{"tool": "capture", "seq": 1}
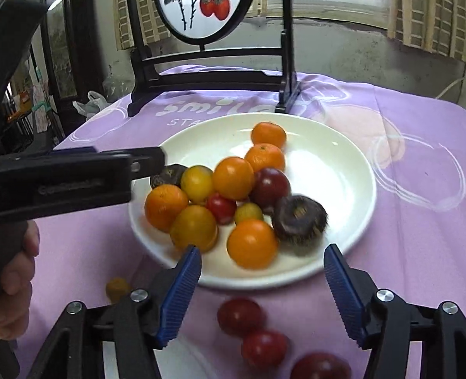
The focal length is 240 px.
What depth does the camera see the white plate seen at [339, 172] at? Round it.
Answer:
Roughly 25 centimetres.
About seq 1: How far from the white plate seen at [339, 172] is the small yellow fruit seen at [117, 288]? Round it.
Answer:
My estimate is 25 centimetres.
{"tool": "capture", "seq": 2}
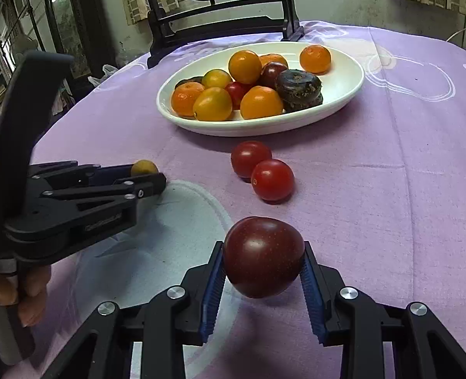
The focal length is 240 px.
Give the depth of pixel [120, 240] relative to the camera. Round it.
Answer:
Approximately 18 centimetres.
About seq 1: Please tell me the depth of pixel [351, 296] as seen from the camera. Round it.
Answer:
It's about 7 centimetres away.
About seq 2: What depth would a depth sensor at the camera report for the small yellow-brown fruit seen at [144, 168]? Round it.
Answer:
The depth is 21 centimetres.
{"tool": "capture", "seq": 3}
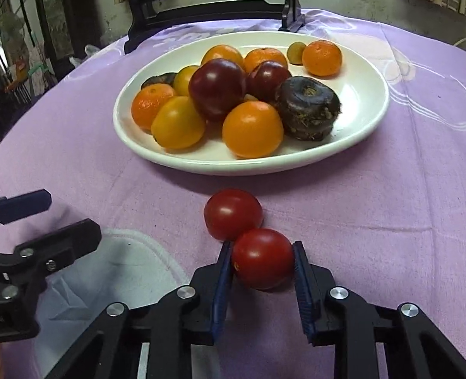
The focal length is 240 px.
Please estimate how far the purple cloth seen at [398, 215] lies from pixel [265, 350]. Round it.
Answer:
Straight line: 12 centimetres.
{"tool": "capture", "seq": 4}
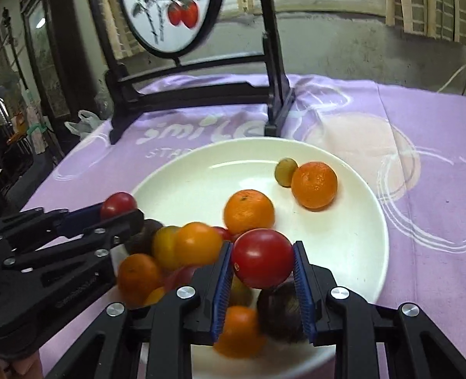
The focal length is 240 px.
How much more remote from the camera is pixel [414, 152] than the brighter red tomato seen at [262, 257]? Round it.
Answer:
By about 13 centimetres.
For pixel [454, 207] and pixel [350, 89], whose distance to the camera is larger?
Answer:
It would be pixel [350, 89].
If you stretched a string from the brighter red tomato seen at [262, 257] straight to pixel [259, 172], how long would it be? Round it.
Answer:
About 17 centimetres.
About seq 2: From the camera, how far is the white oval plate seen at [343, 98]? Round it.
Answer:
It's roughly 18 centimetres from the lens.
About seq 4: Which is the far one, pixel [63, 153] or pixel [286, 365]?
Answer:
I think pixel [63, 153].
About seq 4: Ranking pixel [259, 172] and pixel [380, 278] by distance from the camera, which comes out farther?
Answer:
It would be pixel [259, 172].
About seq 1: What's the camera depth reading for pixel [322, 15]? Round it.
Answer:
Its depth is about 72 centimetres.
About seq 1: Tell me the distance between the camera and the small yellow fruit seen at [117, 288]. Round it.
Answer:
17 centimetres, roughly.
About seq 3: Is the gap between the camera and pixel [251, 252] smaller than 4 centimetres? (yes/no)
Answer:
no
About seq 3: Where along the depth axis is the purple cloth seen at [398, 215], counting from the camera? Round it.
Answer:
It's roughly 13 centimetres from the lens.
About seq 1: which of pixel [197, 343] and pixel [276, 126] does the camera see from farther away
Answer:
It would be pixel [276, 126].
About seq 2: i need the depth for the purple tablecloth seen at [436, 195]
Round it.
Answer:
It's about 13 centimetres away.
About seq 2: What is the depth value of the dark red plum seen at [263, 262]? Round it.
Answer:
The dark red plum seen at [263, 262] sits about 9 centimetres away.
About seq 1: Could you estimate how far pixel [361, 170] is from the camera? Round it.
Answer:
It's roughly 22 centimetres from the lens.
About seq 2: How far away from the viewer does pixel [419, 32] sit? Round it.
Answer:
Somewhere near 61 centimetres.
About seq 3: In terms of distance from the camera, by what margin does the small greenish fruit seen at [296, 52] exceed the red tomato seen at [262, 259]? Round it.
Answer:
That's about 13 centimetres.
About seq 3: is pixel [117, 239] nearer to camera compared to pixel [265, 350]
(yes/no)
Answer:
no
